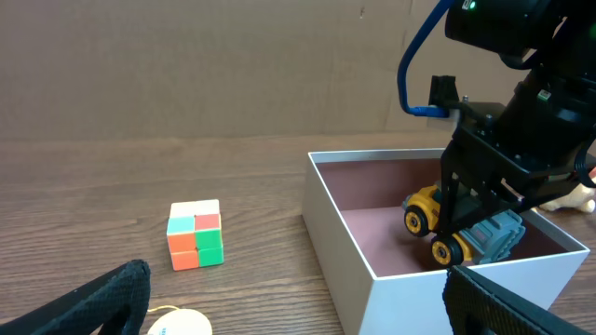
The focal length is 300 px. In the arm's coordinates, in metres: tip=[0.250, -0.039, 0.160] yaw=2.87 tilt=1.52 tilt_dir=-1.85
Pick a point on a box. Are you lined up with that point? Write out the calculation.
Box: pixel (386, 278)
Going straight down, the gripper lands: below the picture
Gap right in the picture ≈ 0.066 m
Gap up in the picture ≈ 0.076 m
Picture right, in the arm's axes = (cos(yaw), sin(yaw)) = (cos(2.87), sin(2.87)) = (-0.963, 0.268)
Picture up, in the arm's axes = (-sin(yaw), cos(yaw)) = (-0.268, -0.963)
Move = gap right × picture right + gap up × picture up = 0.066 × (-0.963, 0.268) + 0.076 × (-0.268, -0.963) = (-0.084, -0.055) m
Target = tip + move = (0.250, -0.039) + (-0.084, -0.055) = (0.166, -0.094) m
Length of the move = √((-0.084)² + (-0.055)²) = 0.100 m
Lined up (within 0.02 m)? 0.100 ≥ 0.02, so no
